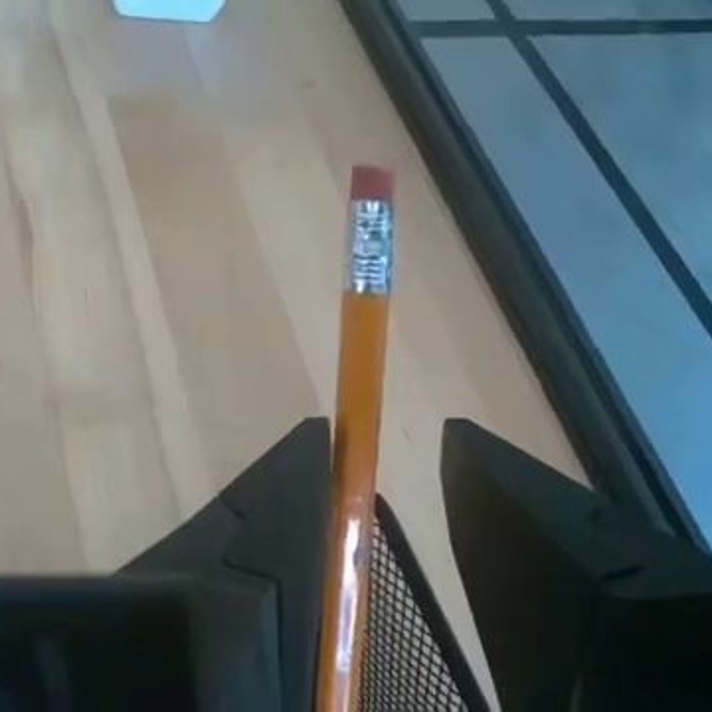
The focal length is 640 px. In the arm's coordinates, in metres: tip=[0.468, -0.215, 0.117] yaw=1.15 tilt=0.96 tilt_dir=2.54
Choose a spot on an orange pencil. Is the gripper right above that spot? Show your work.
Orange pencil: pixel (360, 376)
Where the gripper would land: (259, 610)
Offset right in the image ≈ -0.007 m (measured parallel to the ground, though from here the point appears right of the landing spot)
Offset up in the image ≈ 0.011 m
Image right, in the arm's axes = (cos(yaw), sin(yaw)) = (cos(1.15), sin(1.15)) = (0.408, 0.913)
Image up, in the arm's axes = (-sin(yaw), cos(yaw)) = (-0.913, 0.408)
Move = offset right · image right + offset up · image up = -0.007 · (0.408, 0.913) + 0.011 · (-0.913, 0.408) = (-0.013, -0.002) m
Target = tip + move = (0.468, -0.215) + (-0.013, -0.002) = (0.455, -0.217) m
Distance to move = √((-0.013)² + (-0.002)²) = 0.013 m
Lined up (within 0.02 m)? 0.013 < 0.02, so yes
